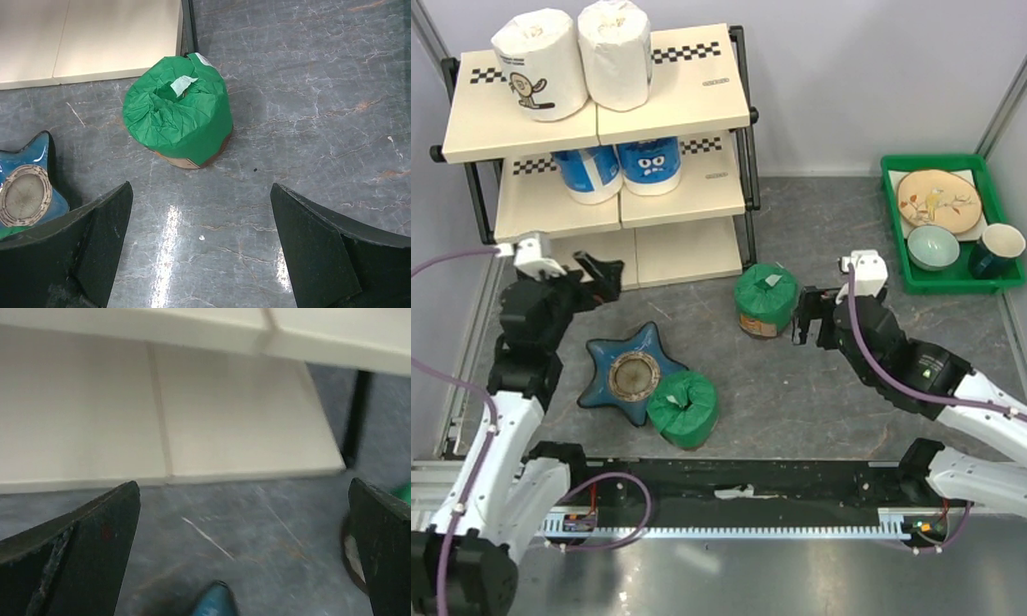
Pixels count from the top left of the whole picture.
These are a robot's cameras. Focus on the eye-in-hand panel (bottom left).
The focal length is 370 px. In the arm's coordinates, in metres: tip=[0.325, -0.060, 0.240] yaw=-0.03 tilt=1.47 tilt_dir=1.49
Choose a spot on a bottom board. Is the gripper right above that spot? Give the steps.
Bottom board: at (224, 419)
Going straight down, the gripper lands at: (138, 592)
Offset right in the picture: about 0.064 m
Offset up in the picture: about 0.191 m
Picture right, in the arm's axes = (cos(yaw), sin(yaw)) = (cos(-0.03), sin(-0.03)) = (1.000, -0.030)
Picture up, in the arm's axes = (-sin(yaw), cos(yaw)) = (0.030, 1.000)
Move = offset right * picture right + offset up * picture up = 0.064 * (1.000, -0.030) + 0.191 * (0.030, 1.000) = (0.070, 0.189) m
Target = tip + move = (0.325, -0.060) + (0.070, 0.189) = (0.395, 0.129) m
Length of the move = sqrt(0.070^2 + 0.189^2) = 0.202 m
Lined up (within 0.02 m)? 0.202 >= 0.02, so no
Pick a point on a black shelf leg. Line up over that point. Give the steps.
Black shelf leg: at (360, 419)
Going straight down, the gripper lands at: (138, 592)
Offset right in the picture: about 0.239 m
Offset up in the picture: about 0.220 m
Picture right, in the arm's axes = (cos(yaw), sin(yaw)) = (cos(-0.03), sin(-0.03)) = (1.000, -0.030)
Picture up, in the arm's axes = (-sin(yaw), cos(yaw)) = (0.030, 1.000)
Move = offset right * picture right + offset up * picture up = 0.239 * (1.000, -0.030) + 0.220 * (0.030, 1.000) = (0.246, 0.213) m
Target = tip + move = (0.325, -0.060) + (0.246, 0.213) = (0.571, 0.153) m
Length of the move = sqrt(0.246^2 + 0.213^2) = 0.325 m
Lined up already (within 0.02 m)? 0.325 >= 0.02, so no
